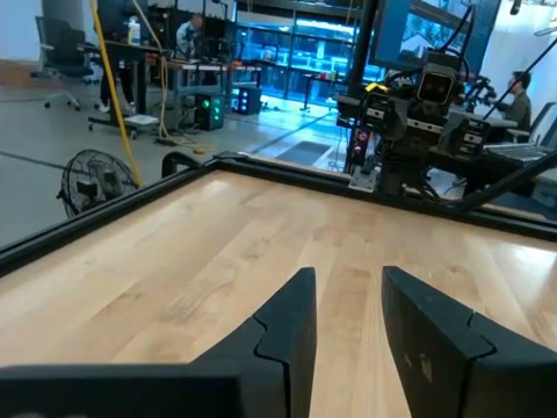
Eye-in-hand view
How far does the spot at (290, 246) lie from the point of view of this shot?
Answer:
roughly 0.52 metres
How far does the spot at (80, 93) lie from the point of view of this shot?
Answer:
roughly 5.28 metres
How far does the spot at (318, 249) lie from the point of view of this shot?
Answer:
roughly 0.53 metres
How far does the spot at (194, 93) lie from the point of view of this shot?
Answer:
roughly 4.37 metres
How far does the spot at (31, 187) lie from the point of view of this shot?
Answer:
roughly 2.85 metres
